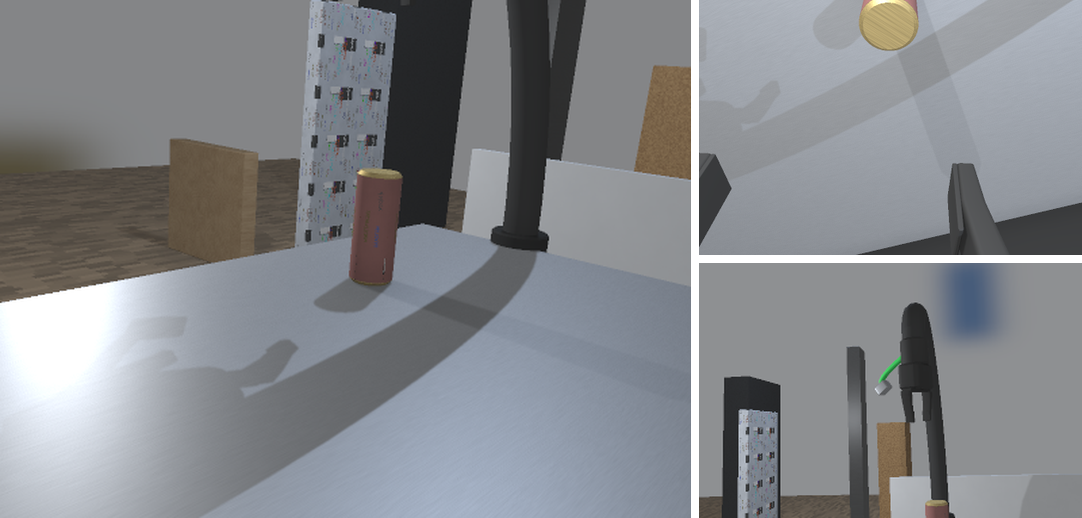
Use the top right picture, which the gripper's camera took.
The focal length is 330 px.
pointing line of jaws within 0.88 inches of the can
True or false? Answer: True
